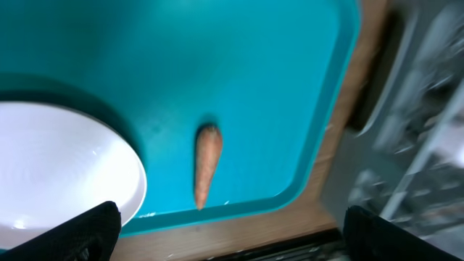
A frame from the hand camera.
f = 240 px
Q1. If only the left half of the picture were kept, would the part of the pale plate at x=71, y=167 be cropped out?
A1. no

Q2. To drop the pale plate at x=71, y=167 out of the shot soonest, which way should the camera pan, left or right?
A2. right

